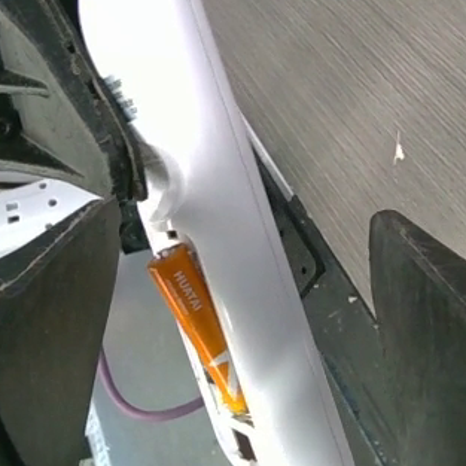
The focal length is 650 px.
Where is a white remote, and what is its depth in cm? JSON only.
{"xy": [171, 82], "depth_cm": 14.3}
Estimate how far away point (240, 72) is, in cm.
62.0
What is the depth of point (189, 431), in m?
0.64
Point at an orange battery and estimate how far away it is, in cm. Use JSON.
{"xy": [198, 332], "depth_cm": 15.1}
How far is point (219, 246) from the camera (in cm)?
14.5
